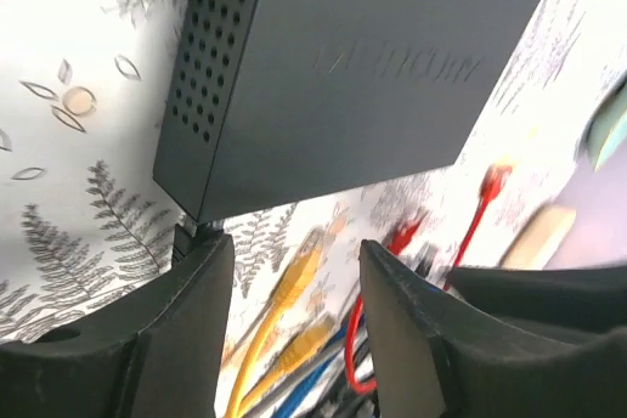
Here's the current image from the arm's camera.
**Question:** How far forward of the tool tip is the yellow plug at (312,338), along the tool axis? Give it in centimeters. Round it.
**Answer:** Looks like 3 centimeters.

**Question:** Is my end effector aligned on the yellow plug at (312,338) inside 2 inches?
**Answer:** Nope

